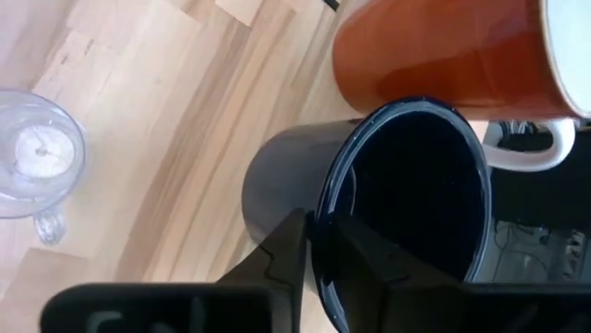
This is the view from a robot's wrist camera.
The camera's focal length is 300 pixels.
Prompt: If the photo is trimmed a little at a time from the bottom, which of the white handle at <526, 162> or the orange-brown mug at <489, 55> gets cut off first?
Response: The white handle

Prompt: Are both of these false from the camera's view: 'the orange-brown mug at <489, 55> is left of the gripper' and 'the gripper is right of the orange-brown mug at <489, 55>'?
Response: Yes

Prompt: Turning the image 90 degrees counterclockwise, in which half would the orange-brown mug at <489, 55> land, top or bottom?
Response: Top

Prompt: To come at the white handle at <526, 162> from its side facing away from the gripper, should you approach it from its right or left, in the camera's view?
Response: Right

